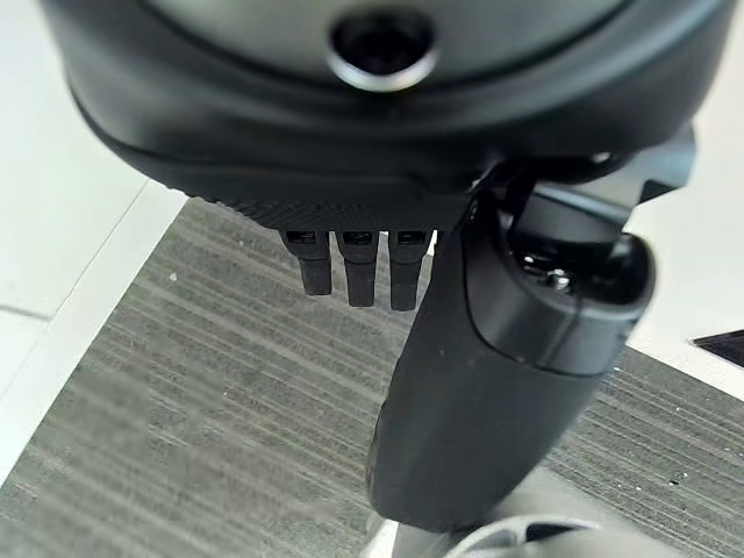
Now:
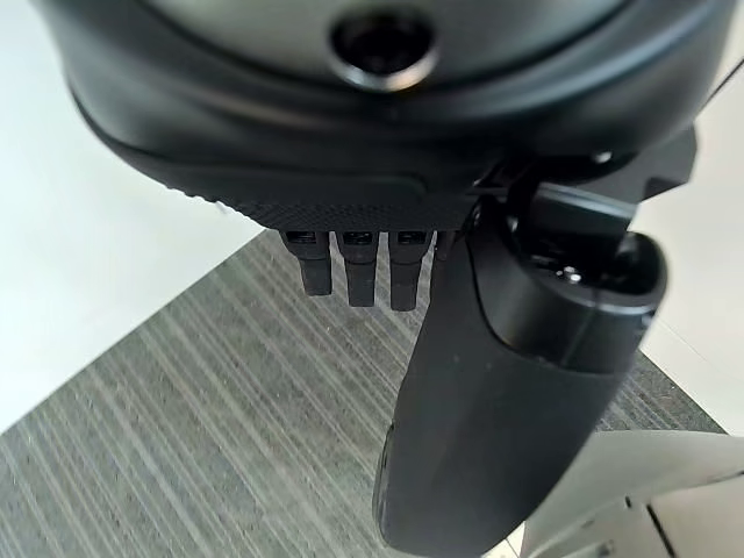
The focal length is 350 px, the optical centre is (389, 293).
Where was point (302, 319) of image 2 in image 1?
[192, 395]
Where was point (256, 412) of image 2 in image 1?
[179, 514]
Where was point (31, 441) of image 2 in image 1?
out of view
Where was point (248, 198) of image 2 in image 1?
on the gripper
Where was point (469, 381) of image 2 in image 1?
on the gripper
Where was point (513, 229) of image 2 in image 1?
on the gripper
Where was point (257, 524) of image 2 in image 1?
out of view
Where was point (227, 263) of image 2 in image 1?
[81, 368]
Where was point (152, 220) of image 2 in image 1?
out of view
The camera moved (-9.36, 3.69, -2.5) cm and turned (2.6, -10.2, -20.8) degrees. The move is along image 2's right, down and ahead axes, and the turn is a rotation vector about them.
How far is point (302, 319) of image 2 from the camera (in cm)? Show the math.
Same point in image 1: (192, 395)
Lens distortion: small
Corrected for the turn = (192, 395) rotated by (-2.6, 10.2, 20.8) degrees = (241, 342)
Shift in x = 241 − 302 = -61 px
Pixels from centre = 241 − 389 = -148 px
Depth = (focal length × move right − pixels from centre × move ahead) ÷ shift = (350 × (-9.36) − (-148) × (-2.5)) ÷ (-61) = (-3276 − 370) ÷ (-61) = -3646 ÷ (-61) = 59.8 cm
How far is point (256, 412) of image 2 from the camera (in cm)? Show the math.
Same point in image 1: (179, 514)
Lens distortion: small
Corrected for the turn = (179, 514) rotated by (-2.6, 10.2, 20.8) degrees = (191, 440)
Shift in x = 191 − 256 = -65 px
Pixels from centre = 191 − 389 = -198 px
Depth = (focal length × move right − pixels from centre × move ahead) ÷ shift = (350 × (-9.36) − (-198) × (-2.5)) ÷ (-65) = (-3276 − 495) ÷ (-65) = -3771 ÷ (-65) = 58.0 cm
